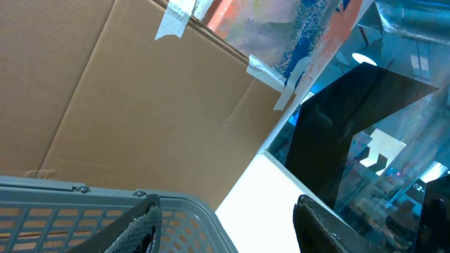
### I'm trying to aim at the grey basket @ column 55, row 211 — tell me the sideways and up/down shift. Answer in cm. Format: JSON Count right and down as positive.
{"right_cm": -25.6, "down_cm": 19.1}

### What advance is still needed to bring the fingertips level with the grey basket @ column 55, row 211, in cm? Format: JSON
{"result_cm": 17.6}

